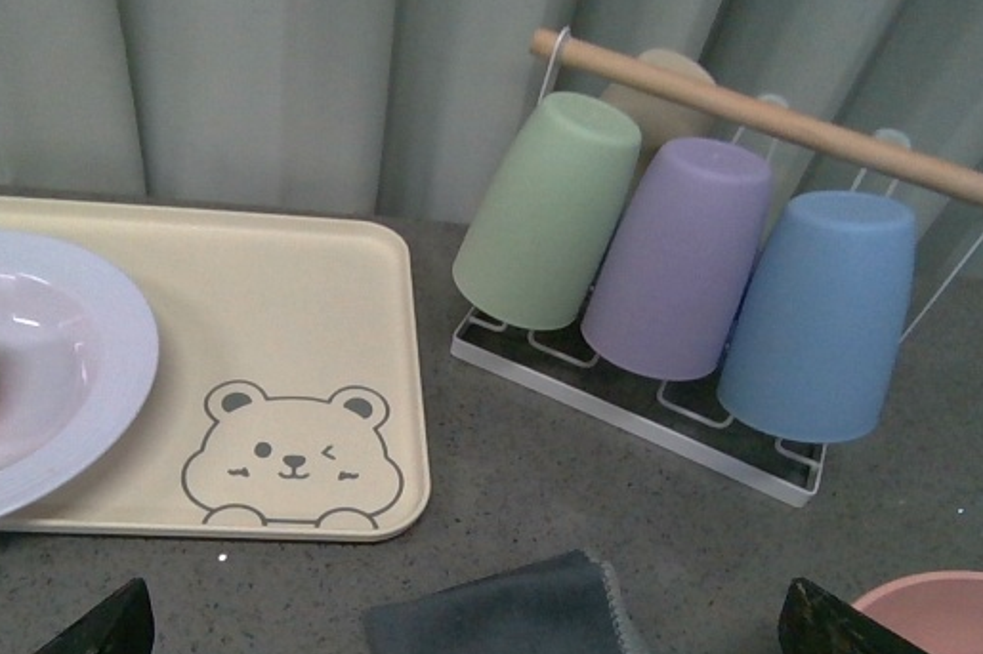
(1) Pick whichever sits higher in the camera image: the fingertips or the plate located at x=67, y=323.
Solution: the plate located at x=67, y=323
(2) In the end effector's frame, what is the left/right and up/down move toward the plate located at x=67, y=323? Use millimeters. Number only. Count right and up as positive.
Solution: (-200, -101)
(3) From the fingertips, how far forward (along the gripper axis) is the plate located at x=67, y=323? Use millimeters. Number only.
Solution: 345
